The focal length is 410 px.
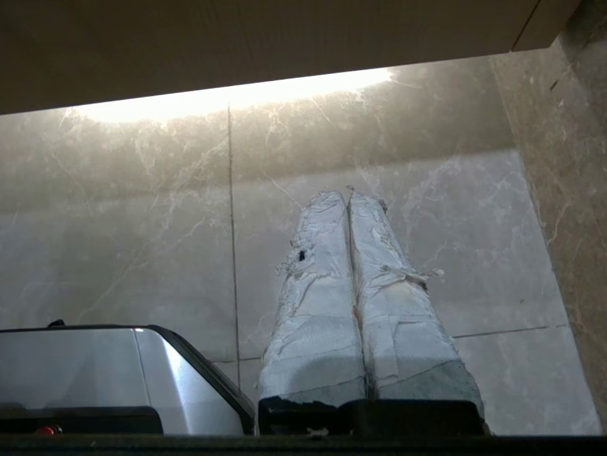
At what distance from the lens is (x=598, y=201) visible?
56.8cm

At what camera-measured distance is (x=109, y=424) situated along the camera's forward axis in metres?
0.451

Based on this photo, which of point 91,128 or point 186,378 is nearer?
point 186,378

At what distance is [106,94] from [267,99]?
330mm

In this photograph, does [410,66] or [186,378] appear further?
[410,66]

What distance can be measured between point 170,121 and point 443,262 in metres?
0.617

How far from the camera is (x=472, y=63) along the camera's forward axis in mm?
846

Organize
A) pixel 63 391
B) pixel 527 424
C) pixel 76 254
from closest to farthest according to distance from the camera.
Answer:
pixel 63 391 < pixel 527 424 < pixel 76 254

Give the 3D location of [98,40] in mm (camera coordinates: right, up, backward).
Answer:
(-265, 242, -519)

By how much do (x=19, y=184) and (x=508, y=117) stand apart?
3.294ft

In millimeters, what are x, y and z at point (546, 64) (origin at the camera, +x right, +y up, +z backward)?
(397, 267, -648)

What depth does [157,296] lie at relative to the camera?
735 mm

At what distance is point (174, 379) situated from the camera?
0.467 meters

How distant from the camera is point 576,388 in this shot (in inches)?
25.10

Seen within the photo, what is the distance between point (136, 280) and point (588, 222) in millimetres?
759

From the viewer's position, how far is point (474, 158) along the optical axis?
77.6 centimetres

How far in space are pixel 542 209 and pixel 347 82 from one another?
455 millimetres

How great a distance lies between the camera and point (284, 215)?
2.513 ft

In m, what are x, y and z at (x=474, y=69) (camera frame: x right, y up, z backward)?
(0.360, 0.334, -0.842)

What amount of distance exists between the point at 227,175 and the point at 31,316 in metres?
0.443

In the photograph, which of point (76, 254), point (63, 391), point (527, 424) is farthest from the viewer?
point (76, 254)

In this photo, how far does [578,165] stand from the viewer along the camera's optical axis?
1.971 feet

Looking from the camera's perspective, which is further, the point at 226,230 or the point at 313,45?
the point at 226,230
